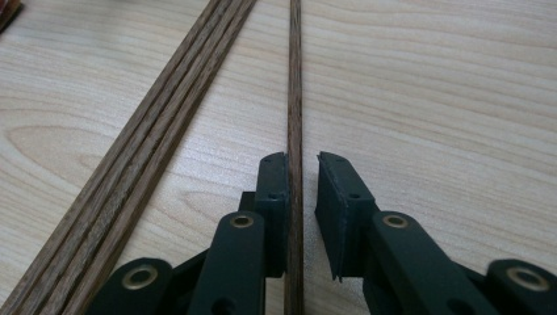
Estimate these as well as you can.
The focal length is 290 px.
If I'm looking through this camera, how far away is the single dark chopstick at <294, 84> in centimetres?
13.2 centimetres
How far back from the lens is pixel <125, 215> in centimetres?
11.0 centimetres
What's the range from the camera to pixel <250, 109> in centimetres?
12.9 centimetres
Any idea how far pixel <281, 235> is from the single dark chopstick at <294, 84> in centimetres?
8.0 centimetres
